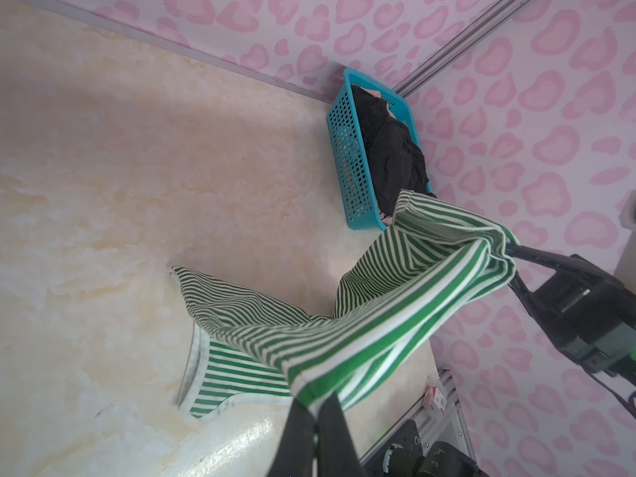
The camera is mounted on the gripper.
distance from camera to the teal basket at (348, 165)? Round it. 58 centimeters
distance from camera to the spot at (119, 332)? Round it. 31 centimeters
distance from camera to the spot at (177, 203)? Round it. 38 centimeters
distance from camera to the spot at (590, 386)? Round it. 52 centimeters
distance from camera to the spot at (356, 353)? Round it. 9 centimeters
